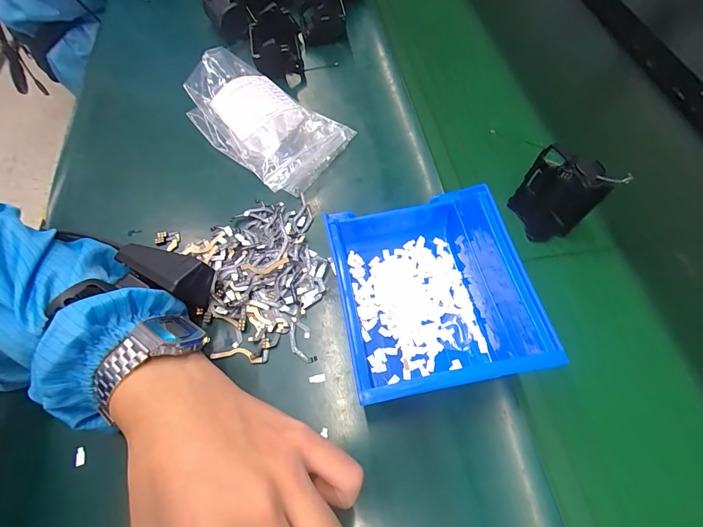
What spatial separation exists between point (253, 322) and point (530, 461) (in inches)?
8.15

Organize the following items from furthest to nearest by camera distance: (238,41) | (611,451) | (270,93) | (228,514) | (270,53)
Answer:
1. (238,41)
2. (270,53)
3. (270,93)
4. (611,451)
5. (228,514)

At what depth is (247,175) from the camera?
0.327 metres

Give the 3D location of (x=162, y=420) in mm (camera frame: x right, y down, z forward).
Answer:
(-94, 78, 174)

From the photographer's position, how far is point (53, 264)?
0.760ft

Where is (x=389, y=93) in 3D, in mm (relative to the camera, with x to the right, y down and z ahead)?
(41, -185, 382)

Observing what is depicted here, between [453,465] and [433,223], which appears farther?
[433,223]

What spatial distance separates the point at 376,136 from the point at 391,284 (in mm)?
167

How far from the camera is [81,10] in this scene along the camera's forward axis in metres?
0.588

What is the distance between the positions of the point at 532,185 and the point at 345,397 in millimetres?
237

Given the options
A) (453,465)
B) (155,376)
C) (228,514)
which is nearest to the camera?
(228,514)

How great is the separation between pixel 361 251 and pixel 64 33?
75.1 centimetres

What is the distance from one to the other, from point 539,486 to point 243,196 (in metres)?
0.306

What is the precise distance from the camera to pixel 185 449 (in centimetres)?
16.4

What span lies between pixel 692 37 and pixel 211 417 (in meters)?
0.900

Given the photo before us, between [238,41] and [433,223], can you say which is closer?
[433,223]

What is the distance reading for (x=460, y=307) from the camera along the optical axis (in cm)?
26.0

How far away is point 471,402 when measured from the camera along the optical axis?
22.9 cm

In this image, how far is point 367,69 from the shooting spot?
41.0 centimetres

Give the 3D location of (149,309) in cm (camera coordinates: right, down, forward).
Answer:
(-13.0, 2.9, 22.6)

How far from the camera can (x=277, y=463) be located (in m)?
0.168

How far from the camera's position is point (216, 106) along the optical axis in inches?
12.84

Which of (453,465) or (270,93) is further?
(270,93)
